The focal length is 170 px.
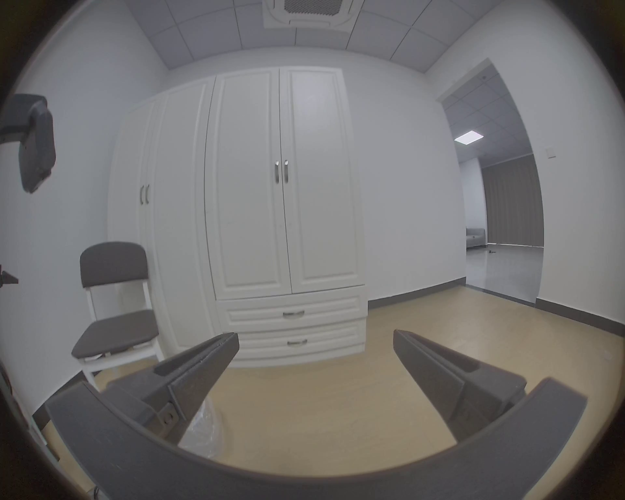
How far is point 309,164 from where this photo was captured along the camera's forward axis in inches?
31.09

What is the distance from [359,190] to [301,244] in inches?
16.08

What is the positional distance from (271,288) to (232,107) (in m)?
1.01

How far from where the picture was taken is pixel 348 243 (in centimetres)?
85.2

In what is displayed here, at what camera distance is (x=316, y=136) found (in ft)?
2.56

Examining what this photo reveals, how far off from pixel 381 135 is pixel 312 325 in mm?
1727

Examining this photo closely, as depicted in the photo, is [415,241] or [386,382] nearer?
[386,382]

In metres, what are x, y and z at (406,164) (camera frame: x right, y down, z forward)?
(0.933, -0.853, 1.438)

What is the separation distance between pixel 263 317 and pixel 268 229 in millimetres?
445

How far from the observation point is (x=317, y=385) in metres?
0.71

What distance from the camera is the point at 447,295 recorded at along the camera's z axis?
4.935 ft

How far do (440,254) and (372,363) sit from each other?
1.44m

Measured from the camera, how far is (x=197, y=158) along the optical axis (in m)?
0.70

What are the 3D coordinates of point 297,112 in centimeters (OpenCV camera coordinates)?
(-8.3, -74.4, 75.1)

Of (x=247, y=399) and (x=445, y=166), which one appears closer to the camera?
(x=247, y=399)

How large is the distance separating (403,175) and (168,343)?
229.5cm

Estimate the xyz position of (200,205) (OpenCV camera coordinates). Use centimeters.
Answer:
(-56.3, -22.6, 73.2)

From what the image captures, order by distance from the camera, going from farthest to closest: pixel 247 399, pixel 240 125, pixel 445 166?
1. pixel 445 166
2. pixel 240 125
3. pixel 247 399

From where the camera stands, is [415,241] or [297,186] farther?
[415,241]

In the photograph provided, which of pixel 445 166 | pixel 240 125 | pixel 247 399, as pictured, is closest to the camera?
pixel 247 399

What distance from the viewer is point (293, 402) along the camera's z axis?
0.60 metres

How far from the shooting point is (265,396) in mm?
634

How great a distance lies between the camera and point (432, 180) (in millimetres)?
1498
